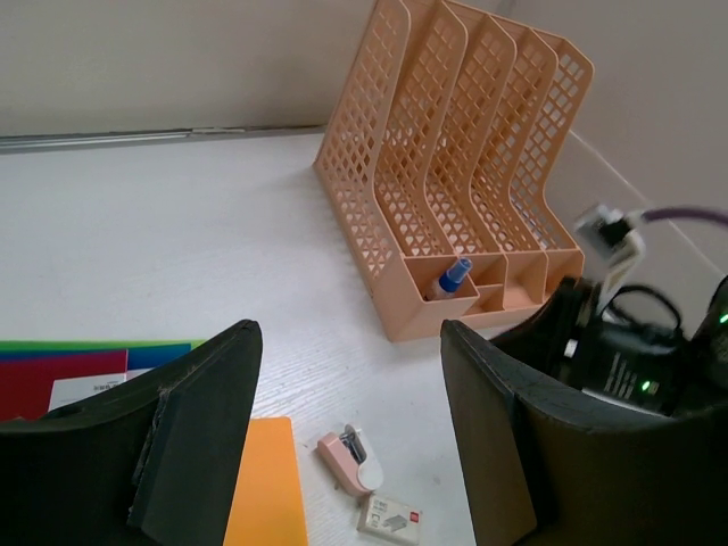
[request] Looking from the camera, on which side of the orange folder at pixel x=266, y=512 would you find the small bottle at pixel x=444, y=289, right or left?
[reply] Right.
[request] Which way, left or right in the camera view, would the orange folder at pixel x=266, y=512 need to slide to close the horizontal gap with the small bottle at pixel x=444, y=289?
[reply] Right.
